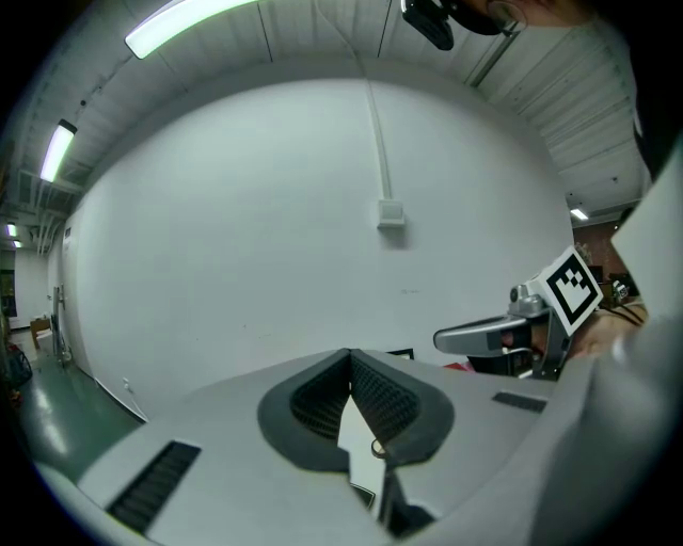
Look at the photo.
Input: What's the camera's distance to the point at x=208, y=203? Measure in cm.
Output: 50.3 cm
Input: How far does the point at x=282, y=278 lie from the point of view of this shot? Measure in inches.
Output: 20.3 in
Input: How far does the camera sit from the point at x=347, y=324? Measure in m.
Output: 0.521 m
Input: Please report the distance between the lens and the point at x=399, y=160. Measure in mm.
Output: 542 mm
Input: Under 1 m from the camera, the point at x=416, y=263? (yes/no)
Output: Yes
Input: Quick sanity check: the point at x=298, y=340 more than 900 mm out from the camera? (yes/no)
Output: No
